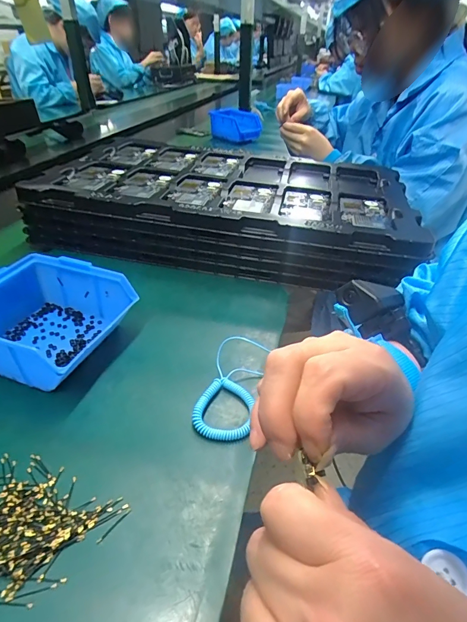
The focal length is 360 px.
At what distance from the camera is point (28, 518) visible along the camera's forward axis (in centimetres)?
24.3

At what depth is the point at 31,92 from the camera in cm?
160.8

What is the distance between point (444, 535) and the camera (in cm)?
15.6

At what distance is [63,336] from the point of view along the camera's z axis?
37.9 cm

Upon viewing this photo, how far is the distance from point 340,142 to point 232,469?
35.10 inches

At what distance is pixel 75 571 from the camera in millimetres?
221

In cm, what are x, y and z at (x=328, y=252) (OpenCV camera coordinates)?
(12.0, -7.4, 45.6)

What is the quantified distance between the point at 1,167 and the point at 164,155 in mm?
499

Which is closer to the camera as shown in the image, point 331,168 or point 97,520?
point 97,520

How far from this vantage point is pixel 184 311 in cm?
43.7

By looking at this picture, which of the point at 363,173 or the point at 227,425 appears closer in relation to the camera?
the point at 227,425

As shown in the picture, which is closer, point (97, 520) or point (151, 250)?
point (97, 520)

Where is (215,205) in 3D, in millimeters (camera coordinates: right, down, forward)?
(-24, -146, 497)

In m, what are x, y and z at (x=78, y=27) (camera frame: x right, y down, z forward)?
(-0.607, -1.113, 1.414)

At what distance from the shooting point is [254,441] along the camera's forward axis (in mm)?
175

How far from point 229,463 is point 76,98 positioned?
6.162 feet

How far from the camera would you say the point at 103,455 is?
284 mm

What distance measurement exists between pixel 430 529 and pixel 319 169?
0.62m

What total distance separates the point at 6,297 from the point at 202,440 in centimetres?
25.4

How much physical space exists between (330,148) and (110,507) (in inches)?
29.61

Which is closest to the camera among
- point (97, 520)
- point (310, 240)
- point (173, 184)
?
point (97, 520)

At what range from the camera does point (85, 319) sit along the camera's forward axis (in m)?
0.40

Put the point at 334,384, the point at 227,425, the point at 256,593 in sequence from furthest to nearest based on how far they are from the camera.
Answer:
the point at 227,425 > the point at 334,384 > the point at 256,593
